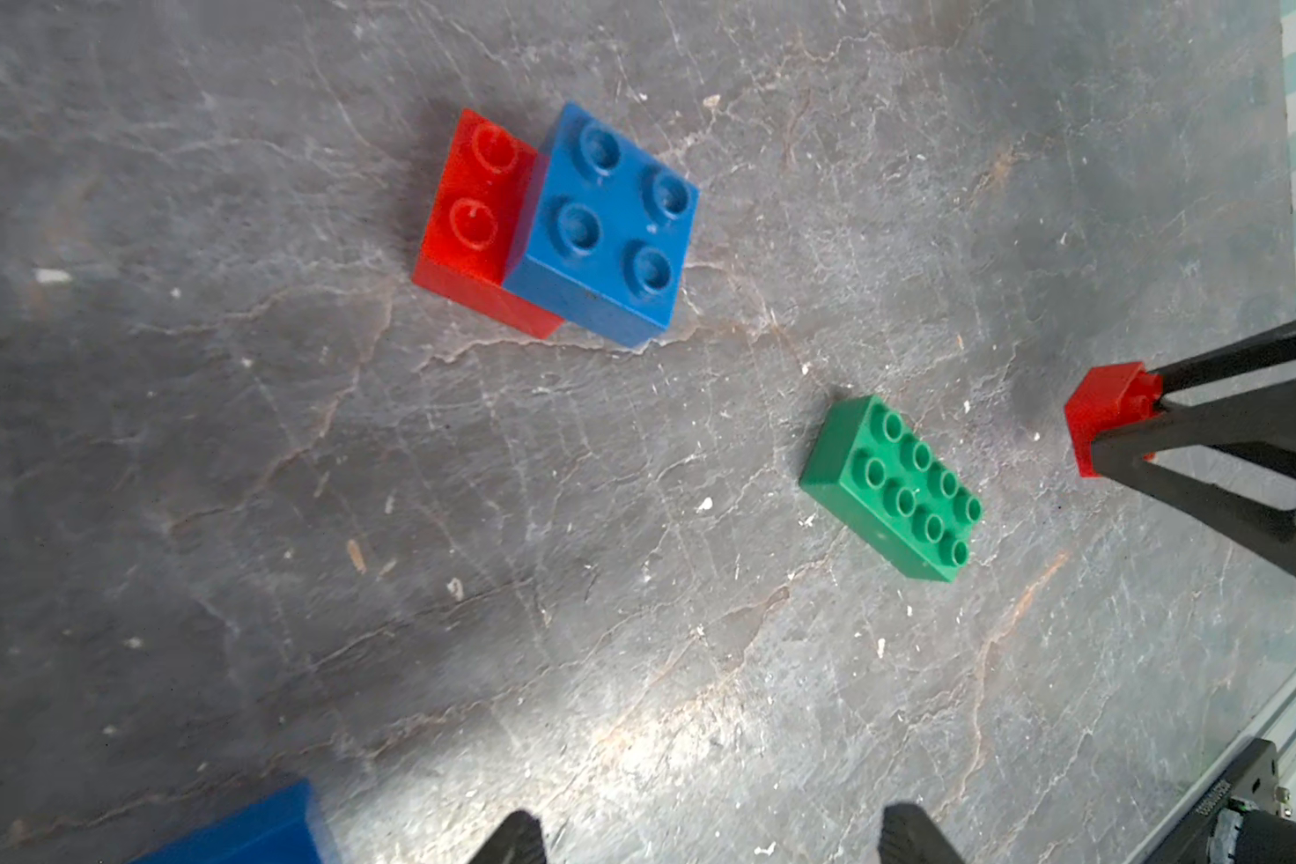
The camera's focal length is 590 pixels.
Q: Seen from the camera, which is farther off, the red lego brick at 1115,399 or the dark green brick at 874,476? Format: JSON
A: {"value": "red lego brick"}
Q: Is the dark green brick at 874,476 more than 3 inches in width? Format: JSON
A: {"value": false}
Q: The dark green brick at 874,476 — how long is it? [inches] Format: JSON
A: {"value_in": 2.6}
